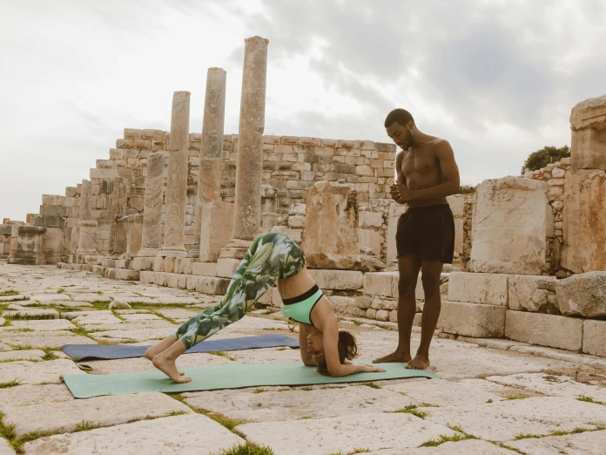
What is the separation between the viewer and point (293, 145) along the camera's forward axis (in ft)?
74.5

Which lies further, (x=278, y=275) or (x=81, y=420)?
(x=278, y=275)

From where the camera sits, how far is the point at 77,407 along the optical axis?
9.76ft

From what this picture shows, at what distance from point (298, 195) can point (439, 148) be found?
17496 millimetres

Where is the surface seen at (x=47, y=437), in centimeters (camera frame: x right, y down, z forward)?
(-109, 89, 250)

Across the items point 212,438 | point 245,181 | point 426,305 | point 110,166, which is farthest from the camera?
point 110,166

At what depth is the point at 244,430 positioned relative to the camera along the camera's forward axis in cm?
269

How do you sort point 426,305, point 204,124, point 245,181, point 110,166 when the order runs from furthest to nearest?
point 110,166 > point 204,124 > point 245,181 > point 426,305

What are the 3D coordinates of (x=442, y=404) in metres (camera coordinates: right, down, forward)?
(0.79, 1.00, 3.35)

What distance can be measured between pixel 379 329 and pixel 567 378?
2.96m

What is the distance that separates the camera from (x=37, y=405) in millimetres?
2958

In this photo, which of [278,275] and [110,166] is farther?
[110,166]

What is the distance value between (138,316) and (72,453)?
17.8ft

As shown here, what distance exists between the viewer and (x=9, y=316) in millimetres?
6928

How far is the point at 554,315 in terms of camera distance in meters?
5.76

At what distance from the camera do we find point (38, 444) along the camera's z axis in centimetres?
241

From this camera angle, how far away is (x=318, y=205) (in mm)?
9108

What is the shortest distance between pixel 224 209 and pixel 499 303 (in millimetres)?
7987

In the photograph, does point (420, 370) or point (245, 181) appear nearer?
point (420, 370)

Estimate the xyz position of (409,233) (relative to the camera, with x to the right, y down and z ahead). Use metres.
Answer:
(0.83, 0.04, 4.60)

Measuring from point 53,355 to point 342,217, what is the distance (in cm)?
535

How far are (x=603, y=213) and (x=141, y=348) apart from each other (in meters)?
10.3

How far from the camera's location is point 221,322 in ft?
12.0
